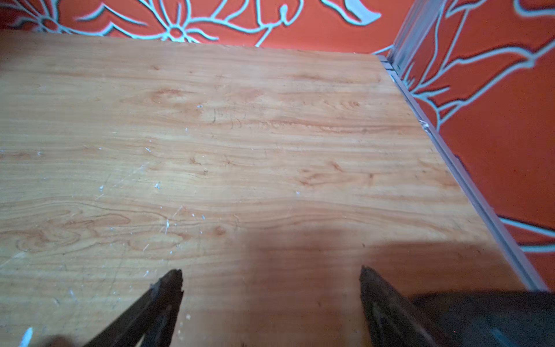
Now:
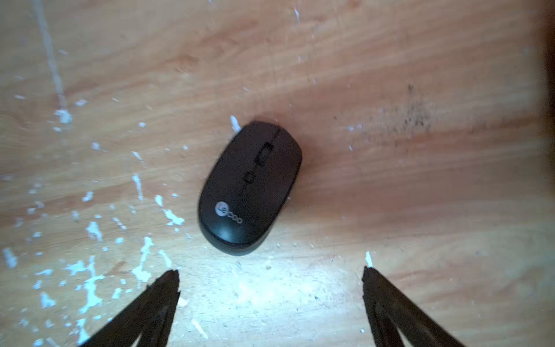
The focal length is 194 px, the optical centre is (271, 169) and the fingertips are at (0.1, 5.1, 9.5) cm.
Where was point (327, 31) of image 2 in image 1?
[186, 252]
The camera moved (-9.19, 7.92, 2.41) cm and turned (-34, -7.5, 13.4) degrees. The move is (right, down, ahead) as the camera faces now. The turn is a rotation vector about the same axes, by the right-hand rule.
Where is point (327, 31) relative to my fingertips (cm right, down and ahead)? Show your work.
In image 1: (186, 252)
Lens distortion: small, but non-square pixels can throw off triangulation
Depth by eye ≈ 16.3 cm
Right of the camera ≈ 4.7 cm
Down from the camera ≈ -10.8 cm
From the fingertips = (right, down, depth) - fingertips = (4.7, -10.8, 16.3) - (0.1, 5.1, 9.5) = (4.6, -15.9, 6.8) cm
Between the fingers? no
